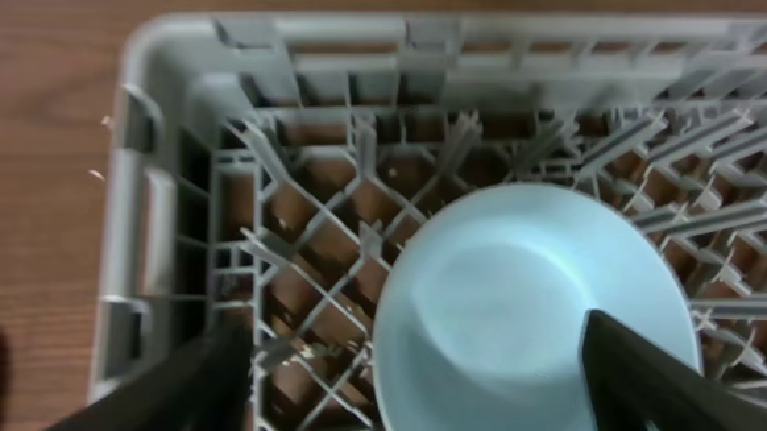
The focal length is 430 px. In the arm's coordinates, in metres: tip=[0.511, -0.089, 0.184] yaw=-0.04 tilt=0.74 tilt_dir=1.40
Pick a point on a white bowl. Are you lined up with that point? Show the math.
White bowl: pixel (529, 255)
Where the gripper would land if it went straight down: (396, 339)
Gap right in the picture ≈ 0.059 m
Gap up in the picture ≈ 0.034 m
Picture right, in the arm's axes = (cos(yaw), sin(yaw)) = (cos(-0.04), sin(-0.04)) = (0.999, -0.040)
Picture up, in the arm's axes = (-sin(yaw), cos(yaw)) = (0.040, 0.999)
Move = gap right × picture right + gap up × picture up = 0.059 × (0.999, -0.040) + 0.034 × (0.040, 0.999) = (0.060, 0.032) m
Target = tip + move = (0.511, -0.089) + (0.060, 0.032) = (0.571, -0.057) m
Length of the move = √(0.060² + 0.032²) = 0.068 m
Lined up (within 0.02 m)? 0.068 ≥ 0.02, so no
